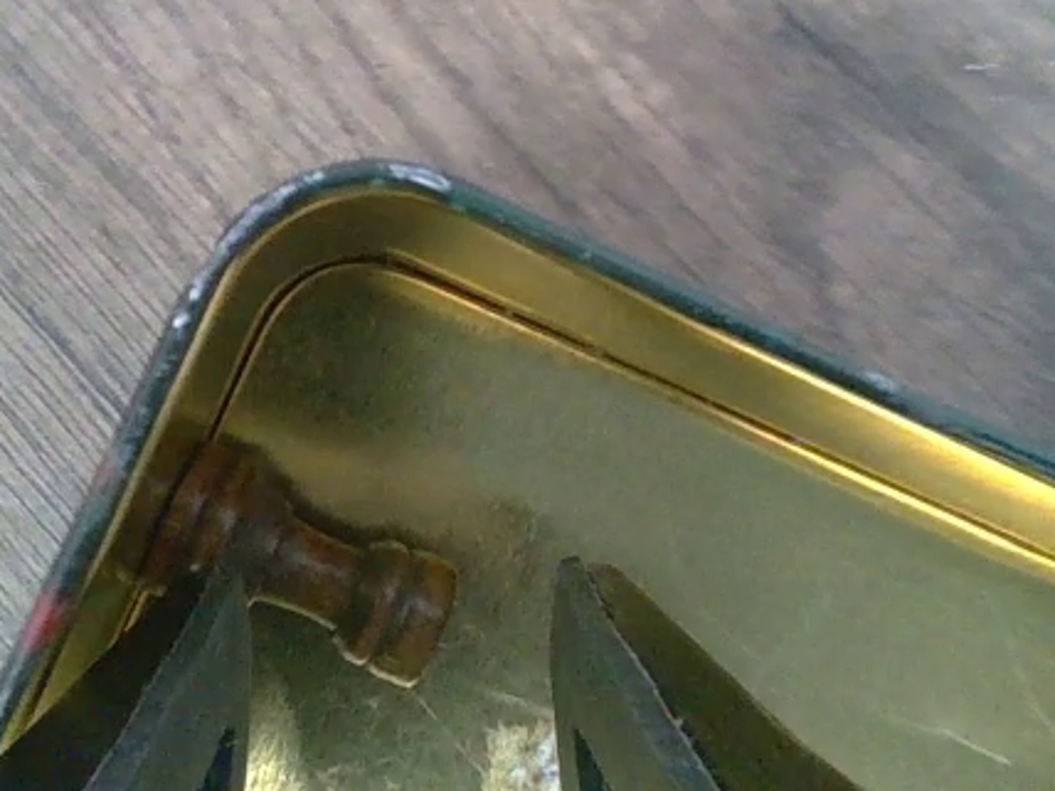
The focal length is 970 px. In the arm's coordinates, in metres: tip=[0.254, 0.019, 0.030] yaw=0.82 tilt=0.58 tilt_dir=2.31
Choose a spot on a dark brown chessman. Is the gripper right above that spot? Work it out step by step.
Dark brown chessman: at (383, 597)
Spot straight below the gripper: (396, 598)
Error right in the image ≈ -0.001 m
Error up in the image ≈ 0.000 m
Image right, in the arm's axes = (cos(yaw), sin(yaw)) = (cos(0.82), sin(0.82)) = (0.682, 0.731)
Image up, in the arm's axes = (-sin(yaw), cos(yaw)) = (-0.731, 0.682)
Move = error right × image right + error up × image up = -0.001 × (0.682, 0.731) + 0.000 × (-0.731, 0.682) = (-0.001, -0.001) m
New position = tip + move = (0.254, 0.019) + (-0.001, -0.001) = (0.253, 0.018) m
Distance to move = √((-0.001)² + (-0.001)²) = 0.001 m
Lined up (within 0.02 m)? 0.001 < 0.02, so yes
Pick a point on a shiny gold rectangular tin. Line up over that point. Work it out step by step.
Shiny gold rectangular tin: at (476, 388)
Spot straight below the gripper: (396, 598)
Error right in the image ≈ 0.010 m
Error up in the image ≈ 0.024 m
Image right, in the arm's axes = (cos(yaw), sin(yaw)) = (cos(0.82), sin(0.82)) = (0.682, 0.731)
Image up, in the arm's axes = (-sin(yaw), cos(yaw)) = (-0.731, 0.682)
Move = error right × image right + error up × image up = 0.010 × (0.682, 0.731) + 0.024 × (-0.731, 0.682) = (-0.011, 0.024) m
New position = tip + move = (0.254, 0.019) + (-0.011, 0.024) = (0.243, 0.043) m
Distance to move = √((-0.011)² + 0.024²) = 0.026 m
Already lined up (within 0.02 m)? 0.026 ≥ 0.02, so no
